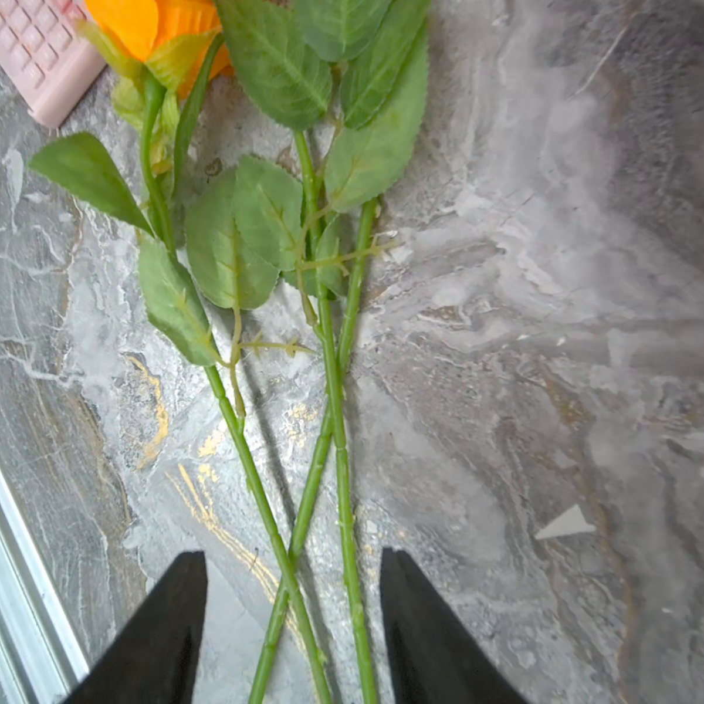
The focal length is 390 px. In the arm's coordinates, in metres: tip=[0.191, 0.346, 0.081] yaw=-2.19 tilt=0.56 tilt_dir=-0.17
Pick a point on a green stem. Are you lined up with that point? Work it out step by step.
Green stem: pixel (308, 500)
Where the gripper would land: (340, 492)
Offset right in the picture ≈ -0.015 m
Offset up in the picture ≈ -0.005 m
Picture right, in the arm's axes = (cos(yaw), sin(yaw)) = (cos(-2.19), sin(-2.19)) = (-0.580, -0.814)
Picture up, in the arm's axes = (-sin(yaw), cos(yaw)) = (0.814, -0.580)
Move = offset right × picture right + offset up × picture up = -0.015 × (-0.580, -0.814) + (-0.005) × (0.814, -0.580) = (0.005, 0.015) m
Goal = tip + move = (0.191, 0.346) + (0.005, 0.015) = (0.196, 0.361) m
Distance to move = √(0.005² + 0.015²) = 0.016 m
Lined up (within 0.02 m)? 0.016 < 0.02, so yes
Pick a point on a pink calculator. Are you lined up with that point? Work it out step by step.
Pink calculator: pixel (50, 62)
Where the gripper would land: (340, 492)
Offset right in the picture ≈ -0.136 m
Offset up in the picture ≈ 0.179 m
Picture right, in the arm's axes = (cos(yaw), sin(yaw)) = (cos(-2.19), sin(-2.19)) = (-0.580, -0.814)
Picture up, in the arm's axes = (-sin(yaw), cos(yaw)) = (0.814, -0.580)
Move = offset right × picture right + offset up × picture up = -0.136 × (-0.580, -0.814) + 0.179 × (0.814, -0.580) = (0.225, 0.007) m
Goal = tip + move = (0.191, 0.346) + (0.225, 0.007) = (0.416, 0.353) m
Distance to move = √(0.225² + 0.007²) = 0.225 m
Lined up (within 0.02 m)? 0.225 ≥ 0.02, so no
